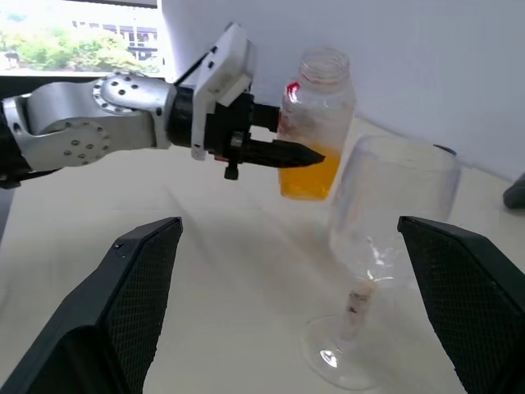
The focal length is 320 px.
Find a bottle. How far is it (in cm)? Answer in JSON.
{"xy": [317, 106], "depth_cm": 26.2}
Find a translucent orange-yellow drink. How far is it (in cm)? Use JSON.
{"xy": [305, 182], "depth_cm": 31.2}
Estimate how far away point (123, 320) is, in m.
0.063
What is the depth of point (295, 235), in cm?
37.9
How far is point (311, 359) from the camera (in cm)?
24.6
